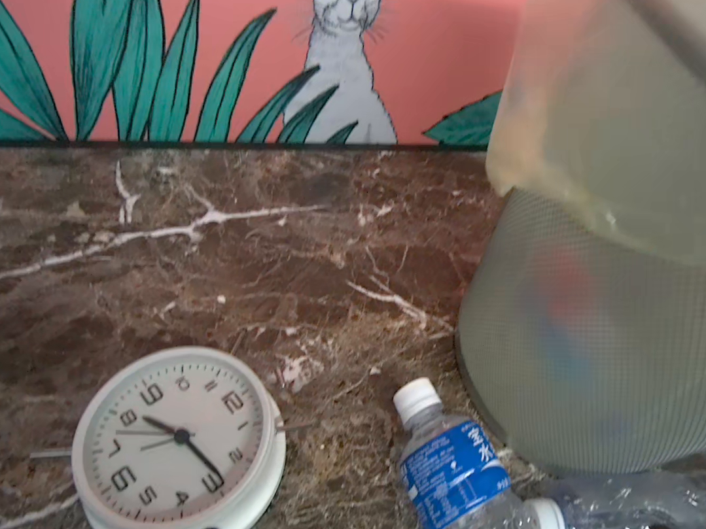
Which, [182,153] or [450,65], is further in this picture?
[450,65]

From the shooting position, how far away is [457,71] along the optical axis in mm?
523

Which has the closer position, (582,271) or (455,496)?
(582,271)

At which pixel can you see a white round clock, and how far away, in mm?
(178, 443), 269 mm

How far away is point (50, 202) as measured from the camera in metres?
0.416

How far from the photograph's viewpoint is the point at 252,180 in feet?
1.529

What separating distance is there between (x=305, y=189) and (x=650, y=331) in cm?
34.8

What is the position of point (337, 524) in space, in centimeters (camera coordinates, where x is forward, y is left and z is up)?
(29.0, 0.9, -16.3)

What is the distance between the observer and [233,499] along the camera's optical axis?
24.6 cm

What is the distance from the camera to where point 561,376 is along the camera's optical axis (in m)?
0.260

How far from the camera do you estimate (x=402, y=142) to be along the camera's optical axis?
57.8cm

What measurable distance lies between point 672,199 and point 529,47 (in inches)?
3.80

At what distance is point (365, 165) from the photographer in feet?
1.659

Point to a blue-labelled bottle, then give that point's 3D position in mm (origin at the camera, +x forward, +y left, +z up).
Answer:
(460, 484), at (255, -67, -126)

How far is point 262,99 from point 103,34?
0.137 meters

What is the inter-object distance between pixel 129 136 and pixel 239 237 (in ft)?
0.570

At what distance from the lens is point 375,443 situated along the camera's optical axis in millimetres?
325

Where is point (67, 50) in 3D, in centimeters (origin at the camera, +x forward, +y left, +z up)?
(43.5, 23.4, 16.7)

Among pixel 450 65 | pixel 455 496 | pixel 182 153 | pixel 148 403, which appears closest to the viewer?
pixel 455 496
